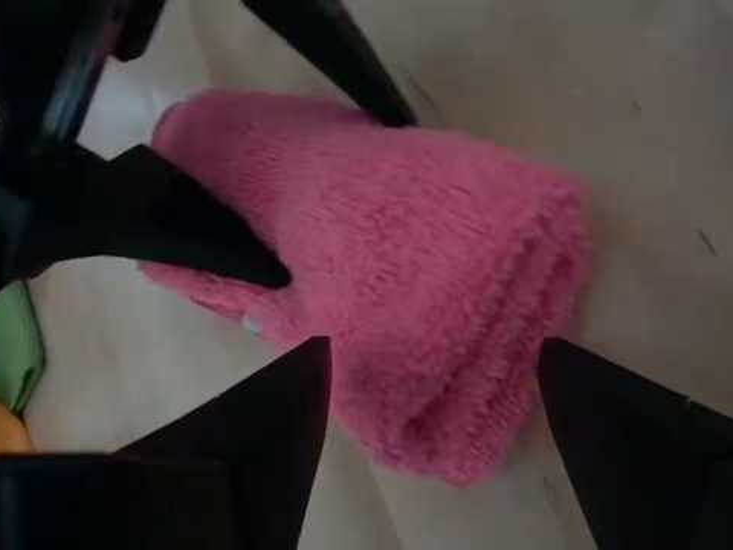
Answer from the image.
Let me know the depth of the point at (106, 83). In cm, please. Roughly 29.3 cm.
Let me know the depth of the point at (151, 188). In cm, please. Roughly 16.4 cm.
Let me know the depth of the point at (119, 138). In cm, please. Roughly 27.4 cm.
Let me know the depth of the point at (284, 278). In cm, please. Roughly 16.2 cm.
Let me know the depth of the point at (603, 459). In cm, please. Roughly 7.8 cm.
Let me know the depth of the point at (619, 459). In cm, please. Roughly 7.4 cm.
